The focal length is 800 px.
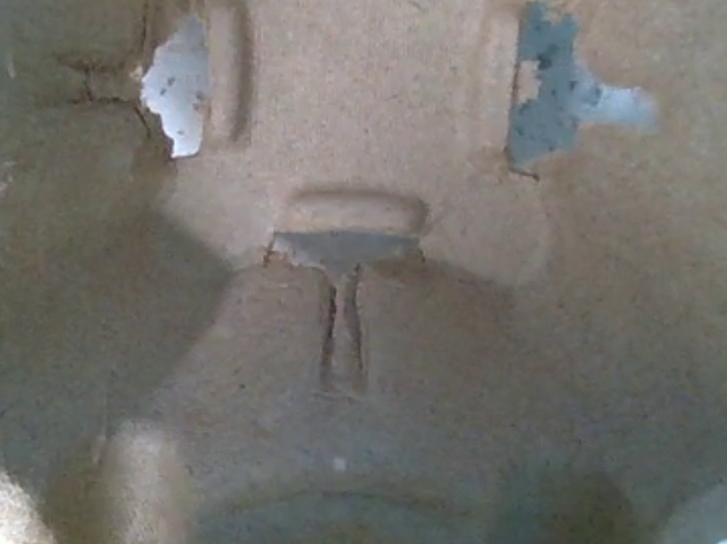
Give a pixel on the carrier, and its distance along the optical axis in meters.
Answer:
(341, 235), 0.114 meters

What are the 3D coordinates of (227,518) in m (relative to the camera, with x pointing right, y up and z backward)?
(-0.014, -0.026, -0.080)

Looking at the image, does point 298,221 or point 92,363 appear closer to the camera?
point 92,363

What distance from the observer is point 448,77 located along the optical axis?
11.0 cm

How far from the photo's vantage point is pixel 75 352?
0.286 ft

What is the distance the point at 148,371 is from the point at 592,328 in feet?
0.177

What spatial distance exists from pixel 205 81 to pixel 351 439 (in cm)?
5.6

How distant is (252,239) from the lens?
0.113 m

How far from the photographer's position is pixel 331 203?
11.3cm

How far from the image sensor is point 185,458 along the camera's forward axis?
84 mm

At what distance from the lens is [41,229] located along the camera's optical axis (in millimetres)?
82

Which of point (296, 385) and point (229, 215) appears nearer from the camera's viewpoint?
point (296, 385)

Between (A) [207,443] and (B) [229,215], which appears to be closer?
(A) [207,443]

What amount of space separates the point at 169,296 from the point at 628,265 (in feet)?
0.186

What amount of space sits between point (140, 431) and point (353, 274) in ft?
0.122

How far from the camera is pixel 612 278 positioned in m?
0.098

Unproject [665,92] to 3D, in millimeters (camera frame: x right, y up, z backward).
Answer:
(33, 19, -89)

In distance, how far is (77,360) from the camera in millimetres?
87
